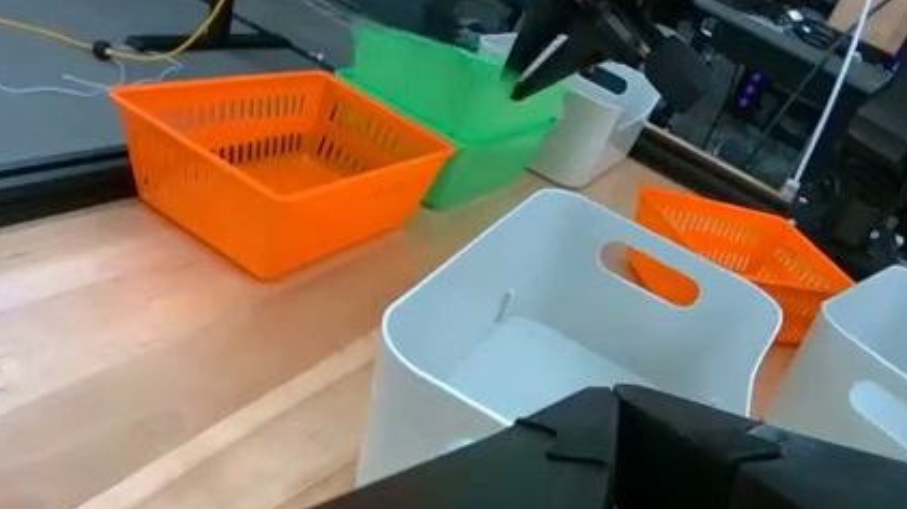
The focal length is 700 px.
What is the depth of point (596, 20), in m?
0.426
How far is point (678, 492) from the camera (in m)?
0.073
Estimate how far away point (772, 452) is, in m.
0.065
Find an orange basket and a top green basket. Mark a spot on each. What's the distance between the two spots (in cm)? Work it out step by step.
Orange basket: at (284, 166), depth ~ 46.1 cm
Top green basket: at (441, 82), depth ~ 46.6 cm
Gap in the image plane ~ 11.8 cm
Depth gap = 46.6 - 46.1 = 0.5 cm
Straight-line distance = sqrt(gap in the image plane**2 + depth gap**2) = sqrt(11.8**2 + 0.5**2) = 11.8 cm
